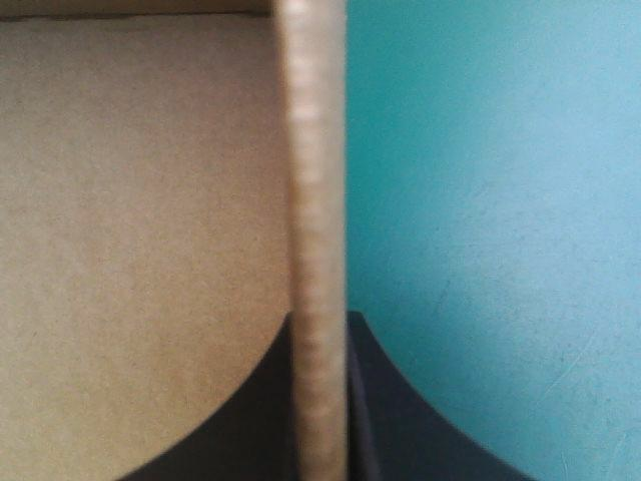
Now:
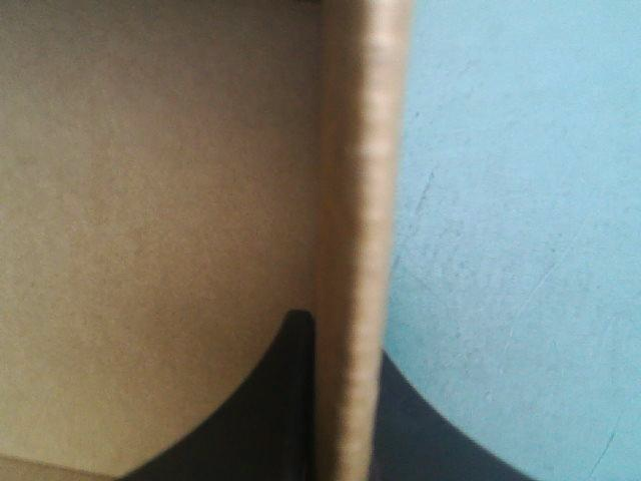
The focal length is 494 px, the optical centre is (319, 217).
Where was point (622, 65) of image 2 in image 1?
[633, 185]
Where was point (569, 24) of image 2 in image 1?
[578, 149]
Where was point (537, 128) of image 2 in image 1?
[546, 243]
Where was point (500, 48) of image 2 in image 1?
[512, 172]
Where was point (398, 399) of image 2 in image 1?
on the gripper
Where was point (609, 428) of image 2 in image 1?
out of view
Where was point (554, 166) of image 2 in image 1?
[563, 279]
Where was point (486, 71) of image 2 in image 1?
[499, 192]
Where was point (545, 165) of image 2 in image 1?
[554, 277]
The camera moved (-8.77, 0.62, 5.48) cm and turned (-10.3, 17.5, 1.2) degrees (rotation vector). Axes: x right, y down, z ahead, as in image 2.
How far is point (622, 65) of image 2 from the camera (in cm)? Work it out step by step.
Same point in image 1: (633, 185)
Lens distortion: small
Without the rotation = (633, 185) rotated by (10.3, -17.5, -1.2) degrees = (454, 99)
Disparity in x = 454 - 622 = -168 px
Pixels from centre = 454 - 319 = 135 px
Depth = (focal length × move right - pixels from centre × move ahead) / disparity = (494 × (-8.77) - 135 × 5.48) / (-168) = (-4332.38 - 739.8) / (-168) = -5072.18 / (-168) = 30.2 cm
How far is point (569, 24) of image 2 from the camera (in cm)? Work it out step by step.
Same point in image 1: (578, 149)
Lens distortion: small
Without the rotation = (578, 149) rotated by (10.3, -17.5, -1.2) degrees = (411, 63)
Disparity in x = 411 - 569 = -158 px
Pixels from centre = 411 - 319 = 92 px
Depth = (focal length × move right - pixels from centre × move ahead) / disparity = (494 × (-8.77) - 92 × 5.48) / (-158) = (-4332.38 - 504.16) / (-158) = -4836.54 / (-158) = 30.6 cm
